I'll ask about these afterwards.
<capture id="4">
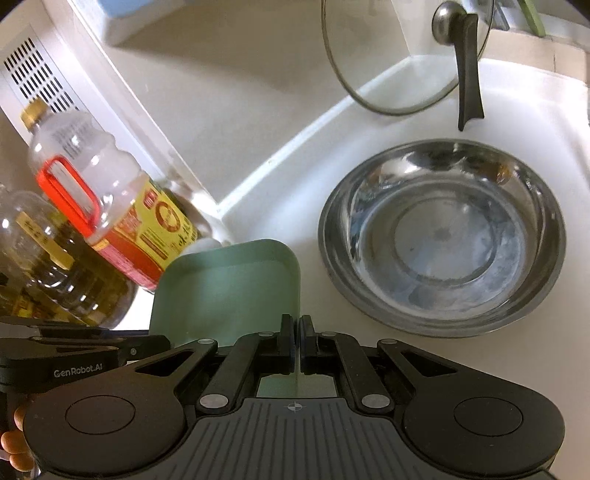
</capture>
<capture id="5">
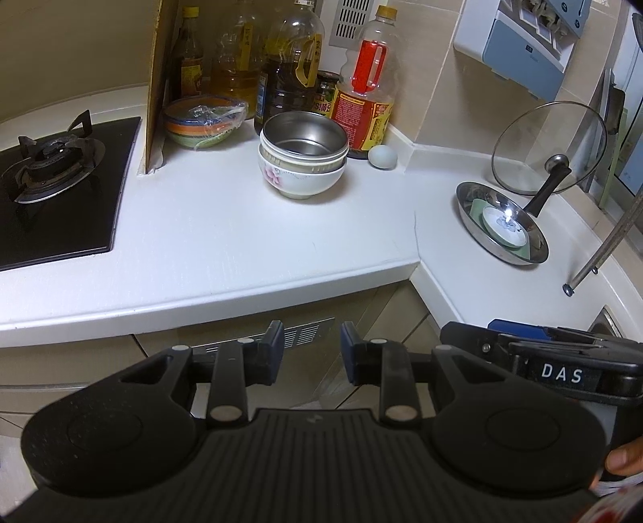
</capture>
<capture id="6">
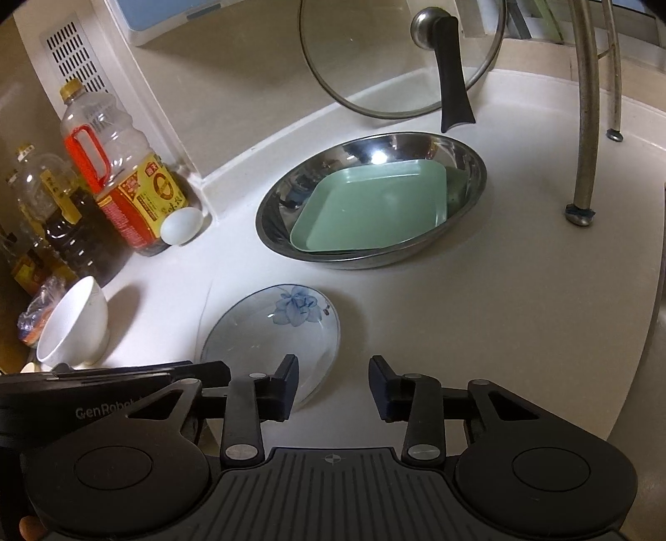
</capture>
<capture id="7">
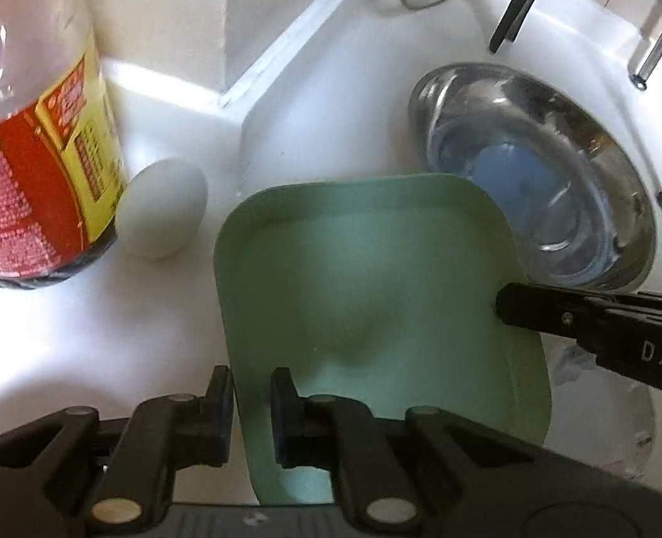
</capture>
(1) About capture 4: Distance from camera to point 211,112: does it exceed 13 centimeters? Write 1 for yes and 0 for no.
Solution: 1
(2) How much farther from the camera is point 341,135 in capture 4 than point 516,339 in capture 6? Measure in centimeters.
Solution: 18.3 centimeters
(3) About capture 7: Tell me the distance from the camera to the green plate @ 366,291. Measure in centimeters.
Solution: approx. 19.2 centimeters
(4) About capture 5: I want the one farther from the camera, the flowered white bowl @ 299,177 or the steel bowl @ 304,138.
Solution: the steel bowl
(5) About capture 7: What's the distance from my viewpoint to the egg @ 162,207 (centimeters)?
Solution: approx. 22.2 centimeters
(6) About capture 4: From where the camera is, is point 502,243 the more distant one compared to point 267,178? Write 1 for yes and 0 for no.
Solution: 0
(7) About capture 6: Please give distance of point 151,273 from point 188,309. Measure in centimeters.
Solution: approx. 13.7 centimeters
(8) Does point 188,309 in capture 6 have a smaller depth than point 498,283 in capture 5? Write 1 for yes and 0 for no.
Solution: 1
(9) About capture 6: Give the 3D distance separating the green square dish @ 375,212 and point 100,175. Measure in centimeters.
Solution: approx. 35.0 centimeters
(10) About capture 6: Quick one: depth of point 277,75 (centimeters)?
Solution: approx. 34.7 centimeters
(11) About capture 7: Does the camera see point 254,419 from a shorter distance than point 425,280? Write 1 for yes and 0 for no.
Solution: 1
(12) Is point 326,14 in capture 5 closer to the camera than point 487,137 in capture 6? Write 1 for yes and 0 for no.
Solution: 0
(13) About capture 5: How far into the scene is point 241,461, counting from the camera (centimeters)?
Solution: approx. 4.5 centimeters
